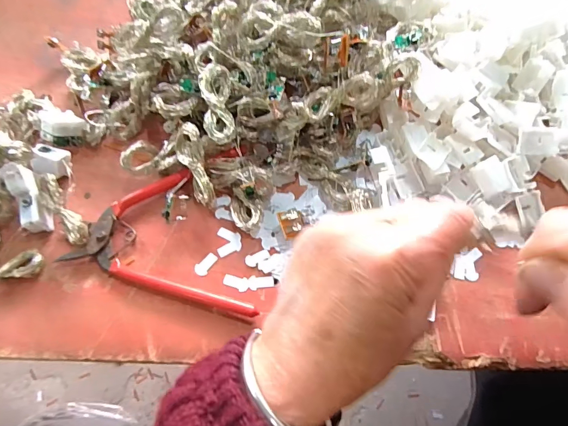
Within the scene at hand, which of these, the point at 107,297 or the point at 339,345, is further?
the point at 107,297

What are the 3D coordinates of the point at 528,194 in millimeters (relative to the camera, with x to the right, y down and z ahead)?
(178, -14, 289)

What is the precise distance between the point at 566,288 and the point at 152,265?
238 mm

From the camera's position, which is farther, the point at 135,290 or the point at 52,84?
the point at 52,84

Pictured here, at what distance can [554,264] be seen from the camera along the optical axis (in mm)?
150

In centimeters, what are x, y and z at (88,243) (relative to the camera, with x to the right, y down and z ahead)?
(-13.7, 2.2, 27.9)

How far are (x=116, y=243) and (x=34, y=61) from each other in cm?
21.4

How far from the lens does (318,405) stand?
0.168m

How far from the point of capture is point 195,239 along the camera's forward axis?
0.943 ft

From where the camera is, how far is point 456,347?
0.256 metres

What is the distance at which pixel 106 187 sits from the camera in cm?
30.9

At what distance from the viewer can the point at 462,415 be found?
28.24 inches

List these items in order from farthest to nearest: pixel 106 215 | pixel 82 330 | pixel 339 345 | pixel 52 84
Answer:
pixel 52 84 → pixel 106 215 → pixel 82 330 → pixel 339 345

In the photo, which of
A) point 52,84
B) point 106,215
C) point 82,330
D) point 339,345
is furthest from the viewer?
point 52,84

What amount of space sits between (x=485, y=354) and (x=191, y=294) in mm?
195

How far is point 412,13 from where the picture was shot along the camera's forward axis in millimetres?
342

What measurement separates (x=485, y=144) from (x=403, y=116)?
0.210 feet

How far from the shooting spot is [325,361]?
0.545ft

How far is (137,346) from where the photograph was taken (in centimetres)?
25.5

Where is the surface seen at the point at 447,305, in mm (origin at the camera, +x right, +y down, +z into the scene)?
(110, 62, 267)

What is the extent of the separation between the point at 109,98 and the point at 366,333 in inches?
11.45

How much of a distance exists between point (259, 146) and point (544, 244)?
217mm

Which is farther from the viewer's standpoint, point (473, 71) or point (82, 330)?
point (473, 71)
